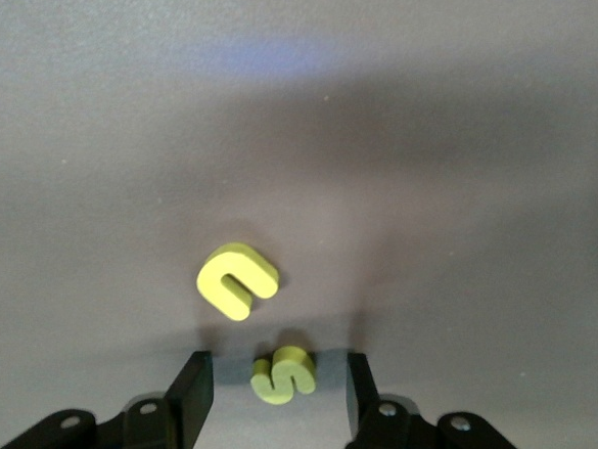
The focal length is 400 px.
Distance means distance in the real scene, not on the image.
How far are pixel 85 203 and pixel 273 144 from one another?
0.068m

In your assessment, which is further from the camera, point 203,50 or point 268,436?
point 268,436

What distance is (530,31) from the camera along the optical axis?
0.110 metres

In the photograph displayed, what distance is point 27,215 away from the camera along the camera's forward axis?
13.8 centimetres

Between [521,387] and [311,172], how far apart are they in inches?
4.97

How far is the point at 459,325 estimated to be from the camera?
0.149m

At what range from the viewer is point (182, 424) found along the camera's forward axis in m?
0.121

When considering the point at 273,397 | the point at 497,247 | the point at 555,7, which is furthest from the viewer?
the point at 273,397

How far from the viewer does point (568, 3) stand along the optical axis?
0.352 feet

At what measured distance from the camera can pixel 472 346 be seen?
152 mm

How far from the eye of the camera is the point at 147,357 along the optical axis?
0.160 meters

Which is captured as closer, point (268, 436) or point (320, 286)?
point (320, 286)

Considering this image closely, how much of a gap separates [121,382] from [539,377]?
0.173m

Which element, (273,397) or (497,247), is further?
(273,397)

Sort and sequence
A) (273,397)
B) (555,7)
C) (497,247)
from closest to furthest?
(555,7) → (497,247) → (273,397)

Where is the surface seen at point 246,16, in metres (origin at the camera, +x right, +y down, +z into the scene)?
(-0.015, -0.059, 0.112)

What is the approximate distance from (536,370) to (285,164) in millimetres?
131

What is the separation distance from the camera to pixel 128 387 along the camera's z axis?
6.56 inches

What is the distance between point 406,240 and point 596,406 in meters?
0.117

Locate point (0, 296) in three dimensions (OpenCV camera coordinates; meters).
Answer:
(-0.113, 0.027, 0.151)

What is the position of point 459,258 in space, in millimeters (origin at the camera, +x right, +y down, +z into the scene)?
(57, 12, 138)

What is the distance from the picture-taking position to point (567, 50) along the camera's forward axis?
0.367ft

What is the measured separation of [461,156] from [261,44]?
0.231 feet
